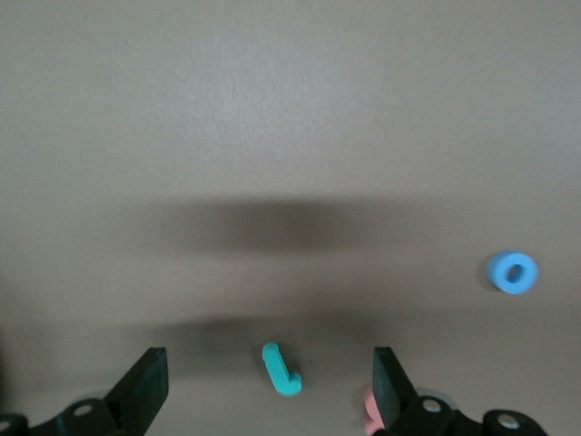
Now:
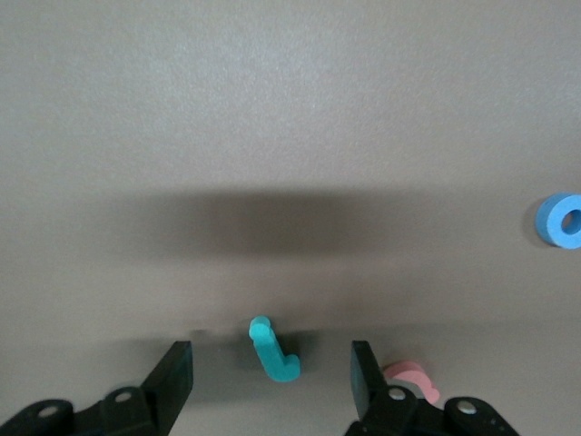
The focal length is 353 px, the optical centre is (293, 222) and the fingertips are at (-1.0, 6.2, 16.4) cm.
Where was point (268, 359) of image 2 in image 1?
[276, 376]
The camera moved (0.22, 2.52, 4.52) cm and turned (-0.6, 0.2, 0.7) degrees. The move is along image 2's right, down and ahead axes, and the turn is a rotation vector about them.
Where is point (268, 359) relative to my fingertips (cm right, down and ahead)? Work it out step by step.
Same point in image 1: (276, 376)
Lens distortion: small
With the camera's turn undone = (276, 376) rotated by (0.6, -0.2, -0.7) degrees = (277, 372)
Disparity in y = 372 − 359 = 13 px
Pixels from centre = 372 − 222 = 150 px
Depth = (focal length × move down − pixels from centre × move ahead) / disparity = (353 × 2.52 − 150 × 4.52) / 13 = (889.56 − 678) / 13 = 211.56 / 13 = 16.3 cm
Right of the camera = (x − centre x) × depth / focal length = (268 − 293) × 16.3 / 353 = -1.2 cm
Down from the camera = (y − centre y) × depth / focal length = (359 − 222) × 16.3 / 353 = 6.3 cm
Offset = (right, down, depth) − fingertips = (-1.2, 6.3, 16.3) − (-1.0, 6.2, 16.4) = (-0.2, 0.1, -0.1) cm
Between the fingers? yes
